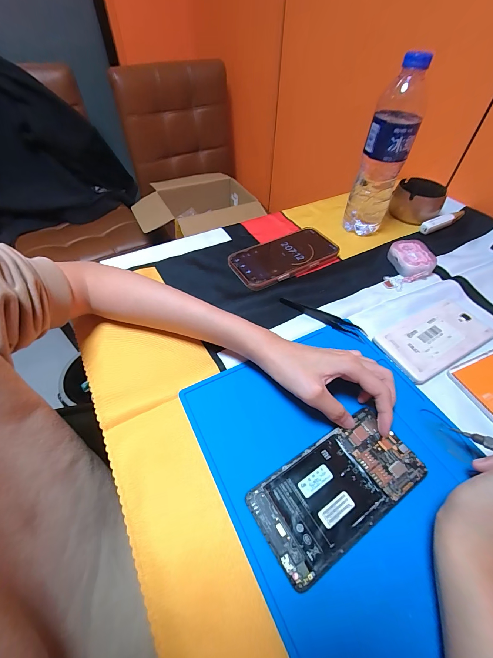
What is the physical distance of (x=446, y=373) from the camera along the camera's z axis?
0.324 metres

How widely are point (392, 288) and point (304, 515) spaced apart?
32.2cm

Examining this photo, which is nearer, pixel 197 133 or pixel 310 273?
pixel 310 273

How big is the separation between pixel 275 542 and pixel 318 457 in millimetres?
76

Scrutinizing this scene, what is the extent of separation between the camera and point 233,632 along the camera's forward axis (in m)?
0.195

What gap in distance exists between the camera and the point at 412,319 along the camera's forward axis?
36.8 cm

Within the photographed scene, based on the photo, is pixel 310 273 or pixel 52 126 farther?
pixel 52 126

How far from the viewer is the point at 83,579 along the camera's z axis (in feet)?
0.909

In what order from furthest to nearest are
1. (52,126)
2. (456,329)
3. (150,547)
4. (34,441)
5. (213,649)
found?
(52,126), (456,329), (34,441), (150,547), (213,649)

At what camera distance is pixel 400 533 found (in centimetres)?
23.2

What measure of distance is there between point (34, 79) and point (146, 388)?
1.229 m

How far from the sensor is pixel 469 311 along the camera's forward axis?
38.2 cm

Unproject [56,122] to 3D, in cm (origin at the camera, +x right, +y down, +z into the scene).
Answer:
(-65.0, -70.5, 98.9)

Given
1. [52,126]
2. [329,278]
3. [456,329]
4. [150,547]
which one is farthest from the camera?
[52,126]

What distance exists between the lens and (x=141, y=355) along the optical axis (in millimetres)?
339

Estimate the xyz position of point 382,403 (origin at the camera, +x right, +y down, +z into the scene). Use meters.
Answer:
(0.125, 0.068, 0.266)

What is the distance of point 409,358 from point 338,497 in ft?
0.566

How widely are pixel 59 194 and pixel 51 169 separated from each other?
8.4cm

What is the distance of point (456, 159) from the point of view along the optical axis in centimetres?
54.7

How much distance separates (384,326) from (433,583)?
0.246m

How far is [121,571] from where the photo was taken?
299 mm

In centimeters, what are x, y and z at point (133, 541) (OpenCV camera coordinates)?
(-8.9, 16.7, 22.8)

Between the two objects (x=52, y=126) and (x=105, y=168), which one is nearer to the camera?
(x=52, y=126)
